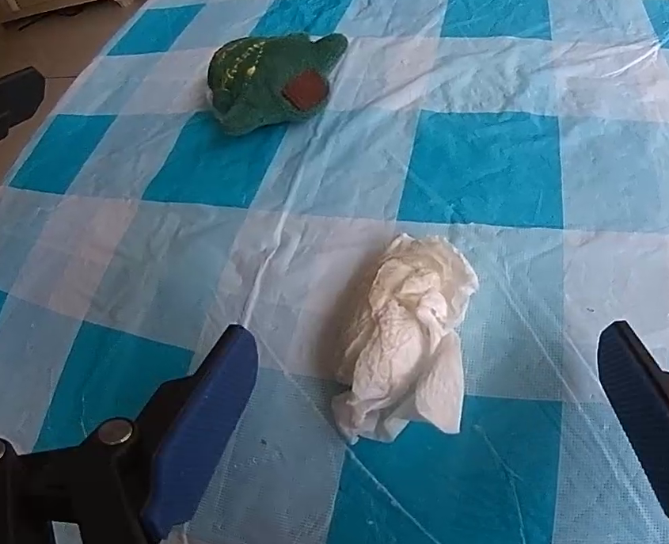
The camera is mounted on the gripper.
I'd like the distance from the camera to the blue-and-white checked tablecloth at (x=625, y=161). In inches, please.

From the viewpoint of this photo, the blue-and-white checked tablecloth at (x=625, y=161) is 5.8 in away.

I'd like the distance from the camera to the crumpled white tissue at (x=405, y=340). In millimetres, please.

The estimated depth of the crumpled white tissue at (x=405, y=340) from the camera is 116 mm.

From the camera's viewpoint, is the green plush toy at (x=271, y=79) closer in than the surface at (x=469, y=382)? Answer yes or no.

no

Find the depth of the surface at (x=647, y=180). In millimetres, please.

The distance between the lens and the surface at (x=647, y=180) is 140 mm.

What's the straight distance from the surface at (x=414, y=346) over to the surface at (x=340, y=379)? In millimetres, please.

The 3D distance between the surface at (x=414, y=346) and the surface at (x=340, y=379) comes to 21 mm.

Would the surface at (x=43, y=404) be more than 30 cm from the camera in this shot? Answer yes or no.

no

